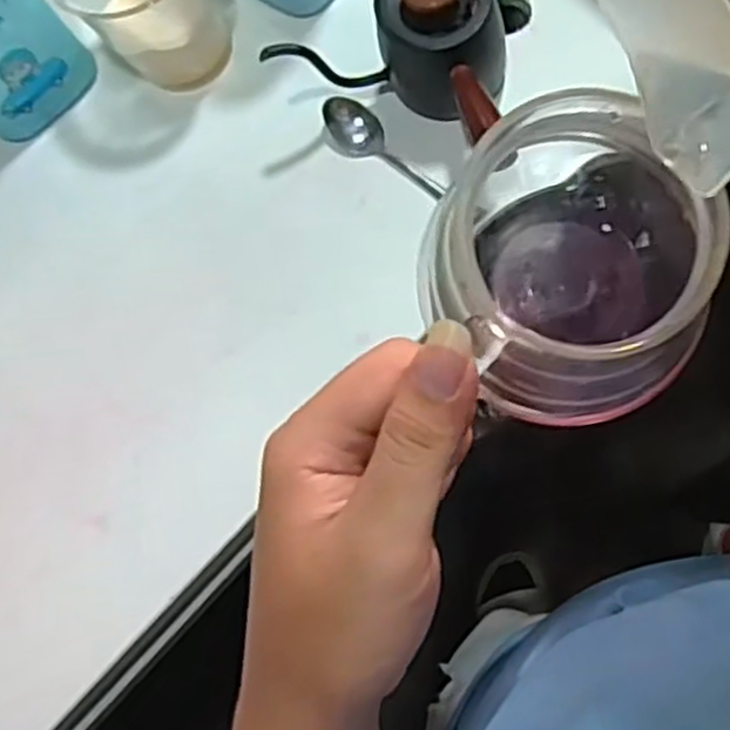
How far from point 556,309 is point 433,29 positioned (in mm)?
248

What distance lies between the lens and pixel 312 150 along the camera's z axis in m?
0.58

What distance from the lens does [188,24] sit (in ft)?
1.84

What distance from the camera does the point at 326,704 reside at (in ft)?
0.79

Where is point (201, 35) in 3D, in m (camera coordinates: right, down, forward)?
(-0.101, -0.217, 0.578)

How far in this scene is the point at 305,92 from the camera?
57.9 cm

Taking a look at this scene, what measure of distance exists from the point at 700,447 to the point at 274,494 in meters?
1.26

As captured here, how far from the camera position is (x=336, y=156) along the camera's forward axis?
0.58 meters

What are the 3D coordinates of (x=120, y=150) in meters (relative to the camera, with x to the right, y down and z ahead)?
(-0.161, -0.150, 0.622)

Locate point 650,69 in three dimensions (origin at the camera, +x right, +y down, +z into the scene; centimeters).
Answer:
(6.9, -7.1, 19.2)

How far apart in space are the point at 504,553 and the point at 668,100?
120.4 centimetres

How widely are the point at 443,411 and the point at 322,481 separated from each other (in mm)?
42

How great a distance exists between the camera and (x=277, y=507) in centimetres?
24.8

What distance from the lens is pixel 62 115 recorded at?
0.62 meters

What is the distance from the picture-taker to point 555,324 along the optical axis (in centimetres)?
31.4

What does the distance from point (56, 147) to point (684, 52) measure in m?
0.51

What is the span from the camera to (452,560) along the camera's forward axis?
131.2 cm

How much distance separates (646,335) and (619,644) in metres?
0.18
